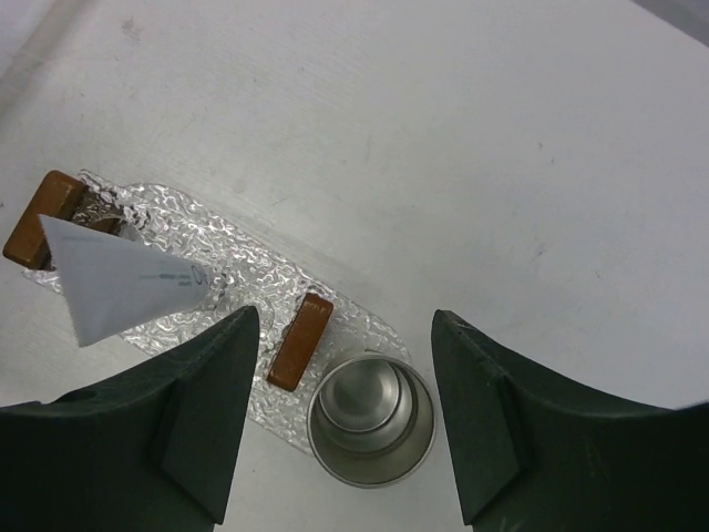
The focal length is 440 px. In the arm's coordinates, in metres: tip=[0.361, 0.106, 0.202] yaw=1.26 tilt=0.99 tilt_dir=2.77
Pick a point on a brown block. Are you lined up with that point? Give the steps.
Brown block: pixel (308, 324)
Spot straight below the gripper: (328, 318)
Gap right in the image: about -0.012 m
Gap up in the image: about -0.004 m
Image right, in the arm's axes = (cos(yaw), sin(yaw)) = (cos(1.26), sin(1.26)) = (0.306, 0.952)
Image up, in the arm's axes = (-sin(yaw), cos(yaw)) = (-0.952, 0.306)
Move = gap right * image right + gap up * image up = -0.012 * (0.306, 0.952) + (-0.004) * (-0.952, 0.306) = (0.000, -0.013) m
Goal = tip + move = (0.361, 0.106) + (0.000, -0.013) = (0.361, 0.093) m
Distance to move = sqrt(0.000^2 + (-0.013)^2) = 0.013 m
Lined up (within 0.02 m)? 0.013 < 0.02, so yes
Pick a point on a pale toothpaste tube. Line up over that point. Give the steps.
Pale toothpaste tube: pixel (122, 283)
Spot straight below the gripper: (328, 318)
Gap right in the image: about -0.092 m
Gap up in the image: about 0.014 m
Image right, in the arm's axes = (cos(yaw), sin(yaw)) = (cos(1.26), sin(1.26)) = (0.306, 0.952)
Image up, in the arm's axes = (-sin(yaw), cos(yaw)) = (-0.952, 0.306)
Move = gap right * image right + gap up * image up = -0.092 * (0.306, 0.952) + 0.014 * (-0.952, 0.306) = (-0.041, -0.083) m
Goal = tip + move = (0.361, 0.106) + (-0.041, -0.083) = (0.320, 0.023) m
Distance to move = sqrt((-0.041)^2 + (-0.083)^2) = 0.093 m
Already lined up (within 0.02 m)? 0.093 >= 0.02, so no
